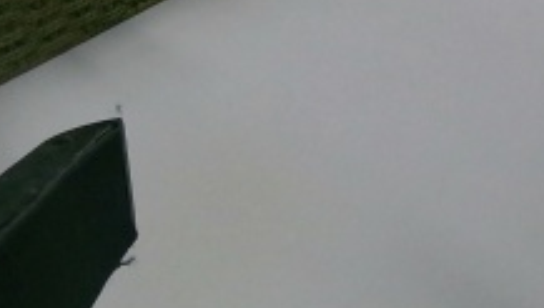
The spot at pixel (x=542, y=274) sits nineteen centimetres from the camera.
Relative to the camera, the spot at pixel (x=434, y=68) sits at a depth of thirty centimetres.
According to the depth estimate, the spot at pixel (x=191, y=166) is thirty centimetres from the camera.
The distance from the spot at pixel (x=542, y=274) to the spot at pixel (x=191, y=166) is eighteen centimetres.
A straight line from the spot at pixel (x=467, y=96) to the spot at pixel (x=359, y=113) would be six centimetres long.
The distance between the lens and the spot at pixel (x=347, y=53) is thirty-three centimetres.
